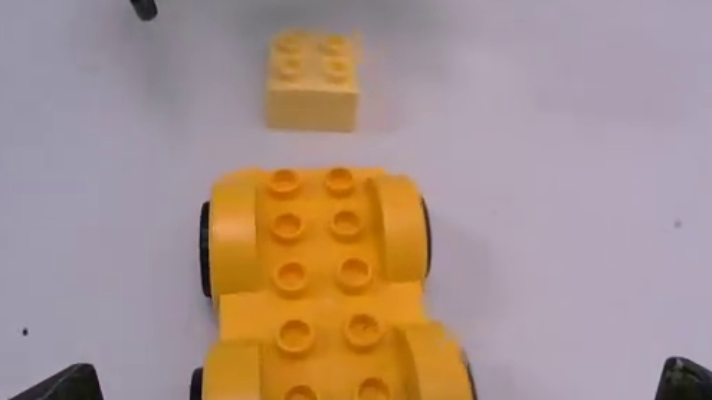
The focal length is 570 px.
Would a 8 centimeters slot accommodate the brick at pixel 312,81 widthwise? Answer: yes
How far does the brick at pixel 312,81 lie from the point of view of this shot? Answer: 20.0 centimeters
